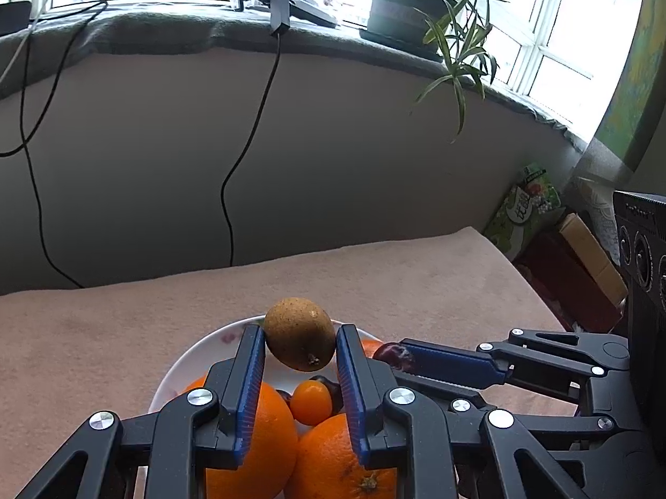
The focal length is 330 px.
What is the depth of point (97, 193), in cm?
31.3
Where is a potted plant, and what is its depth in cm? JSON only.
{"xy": [430, 12], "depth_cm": 32.5}
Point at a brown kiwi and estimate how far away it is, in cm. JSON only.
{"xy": [299, 329], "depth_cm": 11.4}
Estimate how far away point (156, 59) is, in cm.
25.8
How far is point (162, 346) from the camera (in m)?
0.21
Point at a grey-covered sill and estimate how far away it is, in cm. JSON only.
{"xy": [162, 29], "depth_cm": 24.2}
